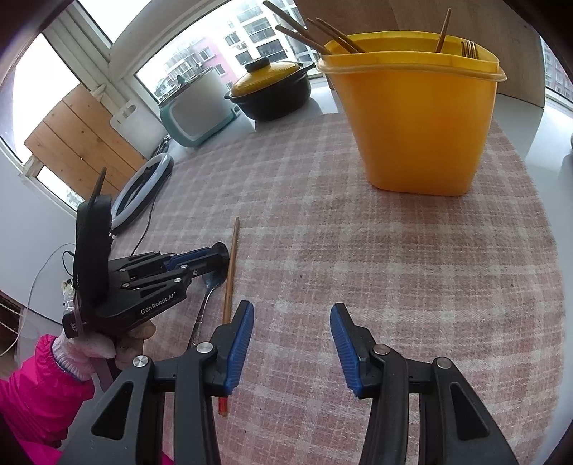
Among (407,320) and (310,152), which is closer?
(407,320)

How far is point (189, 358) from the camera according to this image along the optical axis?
0.07 metres

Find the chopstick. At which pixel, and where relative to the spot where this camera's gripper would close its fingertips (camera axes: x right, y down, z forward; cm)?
[229,286], offset (-6.4, 0.3, 9.4)

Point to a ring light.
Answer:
(143, 189)

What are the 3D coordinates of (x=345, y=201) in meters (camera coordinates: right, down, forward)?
(0.059, -0.049, 0.219)

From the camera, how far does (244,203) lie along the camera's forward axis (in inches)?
11.02

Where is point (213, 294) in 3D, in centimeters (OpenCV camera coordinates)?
(-8.3, 5.0, 23.0)

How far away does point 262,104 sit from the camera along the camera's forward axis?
34.0cm

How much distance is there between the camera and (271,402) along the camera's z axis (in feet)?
0.50

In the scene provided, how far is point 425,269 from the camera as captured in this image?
15.5 cm

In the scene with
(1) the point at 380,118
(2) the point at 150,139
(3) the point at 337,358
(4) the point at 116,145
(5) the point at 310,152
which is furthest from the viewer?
(2) the point at 150,139

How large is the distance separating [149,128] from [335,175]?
2.421 ft

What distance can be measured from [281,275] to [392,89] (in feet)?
0.59

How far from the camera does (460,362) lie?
109 mm

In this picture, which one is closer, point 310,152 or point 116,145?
point 310,152

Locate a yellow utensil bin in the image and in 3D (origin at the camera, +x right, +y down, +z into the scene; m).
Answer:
(415,118), at (0.086, -0.089, 0.113)

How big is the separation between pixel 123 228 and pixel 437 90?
604 millimetres

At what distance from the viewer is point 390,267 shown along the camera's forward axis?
17.0 centimetres

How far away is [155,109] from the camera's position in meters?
0.57

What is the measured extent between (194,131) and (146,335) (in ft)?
1.47
